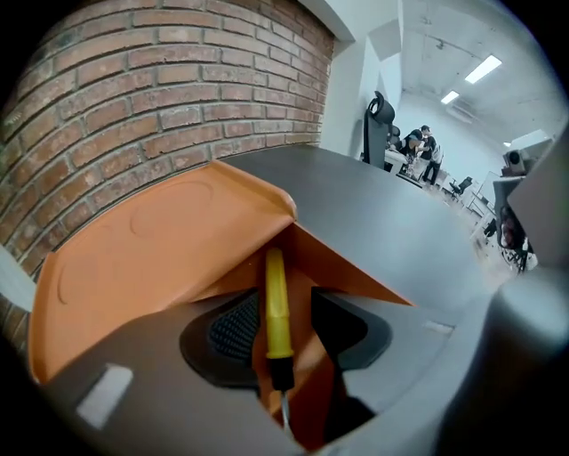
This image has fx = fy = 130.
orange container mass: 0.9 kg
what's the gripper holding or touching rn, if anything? The yellow handle of a screwdriver is between the gripper's two black fingers.
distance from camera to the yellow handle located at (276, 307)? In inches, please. Somewhere near 3.5 in.
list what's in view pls A yellow and black screwdriver, black gripper fingers, an orange container, a dark tabletop, a brick wall, ceiling lights, and people and chairs in the background.
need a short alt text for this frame Wrist camera view of a gripper at an orange container on a dark table, with a brick wall behind it.
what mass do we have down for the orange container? The orange container's mass is given as 0.9 kg.
